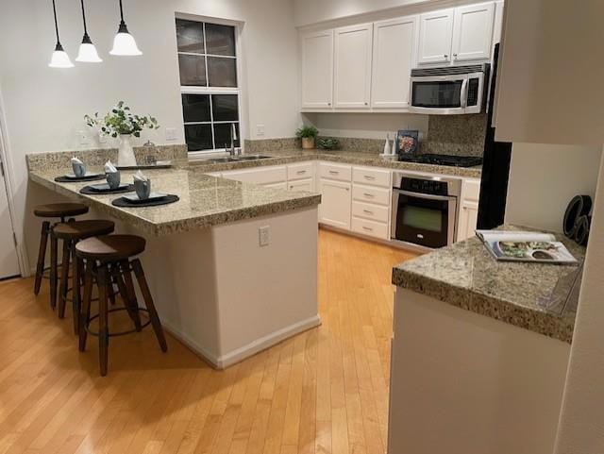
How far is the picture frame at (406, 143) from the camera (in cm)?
454.7
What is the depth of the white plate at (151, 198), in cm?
236.1
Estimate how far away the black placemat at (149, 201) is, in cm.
229.1
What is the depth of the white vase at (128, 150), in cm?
377.0
